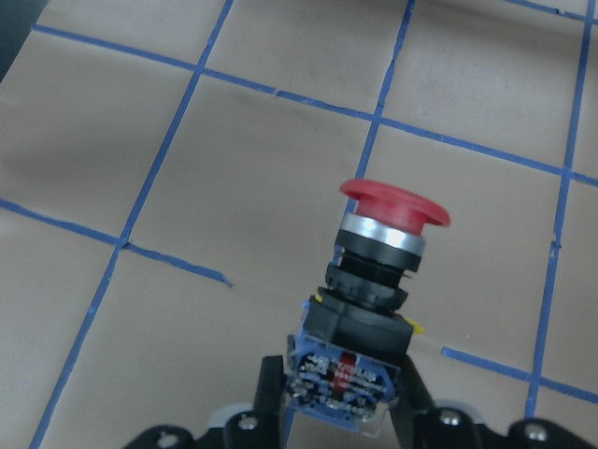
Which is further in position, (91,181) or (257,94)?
(257,94)

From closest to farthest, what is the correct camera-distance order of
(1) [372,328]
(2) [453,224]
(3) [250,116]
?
(1) [372,328], (2) [453,224], (3) [250,116]

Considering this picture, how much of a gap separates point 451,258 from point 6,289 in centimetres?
50.6

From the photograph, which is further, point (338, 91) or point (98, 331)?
point (338, 91)

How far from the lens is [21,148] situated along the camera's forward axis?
0.537 metres

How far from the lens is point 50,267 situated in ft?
1.621

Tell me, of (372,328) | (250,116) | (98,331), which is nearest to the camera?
(372,328)

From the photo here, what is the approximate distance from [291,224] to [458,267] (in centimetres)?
19.8

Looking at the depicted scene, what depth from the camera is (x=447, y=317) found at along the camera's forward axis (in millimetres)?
479

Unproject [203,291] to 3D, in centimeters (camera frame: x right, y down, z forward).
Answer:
(-11.0, 7.3, 48.6)

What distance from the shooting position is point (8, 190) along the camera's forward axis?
52.1 cm

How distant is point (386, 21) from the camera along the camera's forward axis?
0.591 meters

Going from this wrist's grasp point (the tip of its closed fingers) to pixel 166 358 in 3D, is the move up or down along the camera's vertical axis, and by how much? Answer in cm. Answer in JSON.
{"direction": "down", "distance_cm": 8.5}

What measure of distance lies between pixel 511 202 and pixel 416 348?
21.0cm

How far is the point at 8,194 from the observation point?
51.9 centimetres

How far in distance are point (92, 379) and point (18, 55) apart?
1.427ft

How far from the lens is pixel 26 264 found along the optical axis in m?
0.495

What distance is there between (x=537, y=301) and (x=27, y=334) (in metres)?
0.565

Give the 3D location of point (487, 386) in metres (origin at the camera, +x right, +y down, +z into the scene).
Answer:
(0.196, 0.170, 0.458)

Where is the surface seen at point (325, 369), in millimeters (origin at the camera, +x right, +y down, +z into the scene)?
(7, 45, 136)

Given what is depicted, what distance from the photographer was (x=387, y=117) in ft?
1.801

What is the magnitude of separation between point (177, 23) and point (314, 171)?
28.5cm

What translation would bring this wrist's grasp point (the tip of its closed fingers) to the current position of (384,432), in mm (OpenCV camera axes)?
(73, 155, 286)

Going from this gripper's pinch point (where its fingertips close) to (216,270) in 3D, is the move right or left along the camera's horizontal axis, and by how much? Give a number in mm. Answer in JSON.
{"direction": "left", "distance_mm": 109}

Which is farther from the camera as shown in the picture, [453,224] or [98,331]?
[453,224]

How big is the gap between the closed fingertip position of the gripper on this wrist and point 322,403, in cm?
2.4

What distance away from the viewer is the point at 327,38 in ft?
1.911
